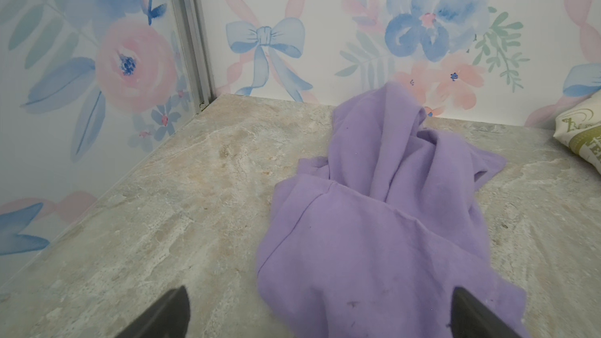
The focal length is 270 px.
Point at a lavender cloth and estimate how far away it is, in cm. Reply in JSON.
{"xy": [375, 240], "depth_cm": 18.2}
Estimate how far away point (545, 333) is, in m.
0.193
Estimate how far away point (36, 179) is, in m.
0.273
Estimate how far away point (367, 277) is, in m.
0.167
